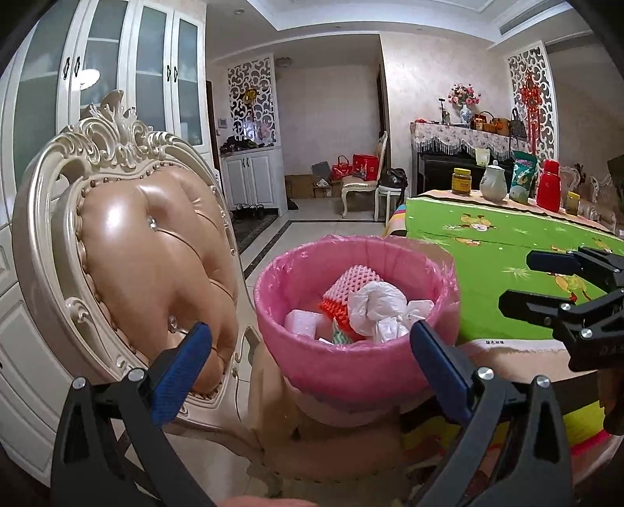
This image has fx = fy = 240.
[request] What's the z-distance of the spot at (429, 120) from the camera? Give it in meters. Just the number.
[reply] 2.291
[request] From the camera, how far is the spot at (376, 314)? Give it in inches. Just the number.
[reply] 10.8
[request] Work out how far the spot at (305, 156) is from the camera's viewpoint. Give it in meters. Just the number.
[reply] 4.021
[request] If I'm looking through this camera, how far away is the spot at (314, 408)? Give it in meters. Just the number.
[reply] 0.306
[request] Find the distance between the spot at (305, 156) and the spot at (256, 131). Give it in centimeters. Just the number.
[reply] 114.8
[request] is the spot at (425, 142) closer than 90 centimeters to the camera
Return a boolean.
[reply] false
